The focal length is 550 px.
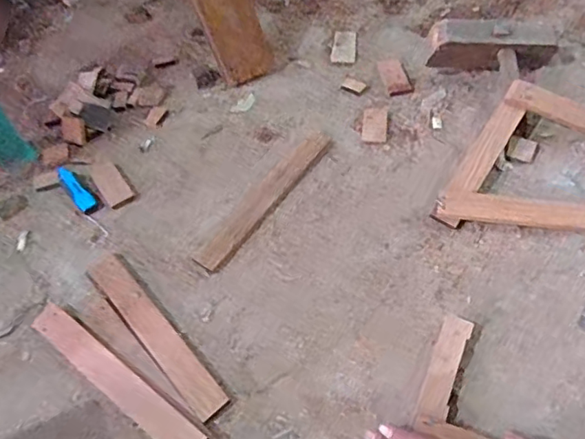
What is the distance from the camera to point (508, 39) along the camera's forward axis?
78.8 cm

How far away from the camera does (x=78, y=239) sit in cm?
71.4

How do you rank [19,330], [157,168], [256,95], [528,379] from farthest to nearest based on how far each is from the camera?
[256,95] > [157,168] > [19,330] > [528,379]

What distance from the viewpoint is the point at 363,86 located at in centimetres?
86.0

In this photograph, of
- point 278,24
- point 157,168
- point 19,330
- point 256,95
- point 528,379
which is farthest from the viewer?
point 278,24

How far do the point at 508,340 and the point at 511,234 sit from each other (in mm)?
138

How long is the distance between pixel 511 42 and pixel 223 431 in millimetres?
647

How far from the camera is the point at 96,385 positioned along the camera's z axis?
0.59 m

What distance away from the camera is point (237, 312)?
0.64 m

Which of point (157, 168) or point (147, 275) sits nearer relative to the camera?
point (147, 275)

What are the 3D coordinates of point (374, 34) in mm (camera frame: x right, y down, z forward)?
(139, -313, 931)

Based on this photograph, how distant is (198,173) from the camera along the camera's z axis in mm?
768

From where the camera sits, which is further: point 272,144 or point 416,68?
point 416,68

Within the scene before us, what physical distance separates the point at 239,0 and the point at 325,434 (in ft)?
2.07

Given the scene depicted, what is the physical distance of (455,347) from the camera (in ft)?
1.89

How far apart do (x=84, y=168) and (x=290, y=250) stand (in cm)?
32.4

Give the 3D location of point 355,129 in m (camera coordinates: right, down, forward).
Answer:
(0.092, -0.131, 0.806)

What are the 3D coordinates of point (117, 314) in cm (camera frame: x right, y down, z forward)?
(-20.1, 10.9, 63.3)

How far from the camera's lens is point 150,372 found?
1.935 ft

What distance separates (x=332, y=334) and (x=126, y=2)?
75.5cm

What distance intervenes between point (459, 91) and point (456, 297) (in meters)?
0.35

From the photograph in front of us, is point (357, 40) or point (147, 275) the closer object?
point (147, 275)

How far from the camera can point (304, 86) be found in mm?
867
